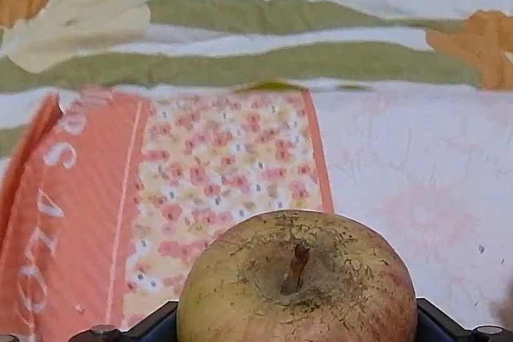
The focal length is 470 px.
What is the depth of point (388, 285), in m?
0.120
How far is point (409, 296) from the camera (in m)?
0.124
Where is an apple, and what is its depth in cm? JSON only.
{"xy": [296, 314], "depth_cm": 11.1}
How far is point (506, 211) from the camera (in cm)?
25.2
